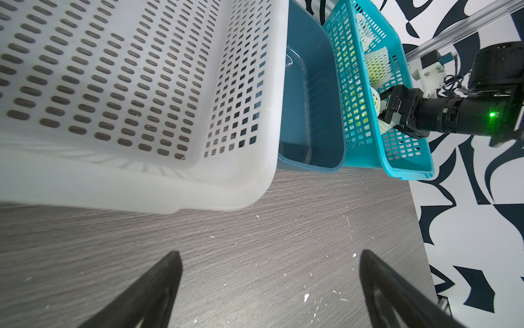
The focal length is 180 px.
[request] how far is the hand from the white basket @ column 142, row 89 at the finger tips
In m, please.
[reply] 0.194
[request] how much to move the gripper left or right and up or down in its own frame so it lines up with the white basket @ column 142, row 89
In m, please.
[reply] 0.126 to the left / 0.062 up
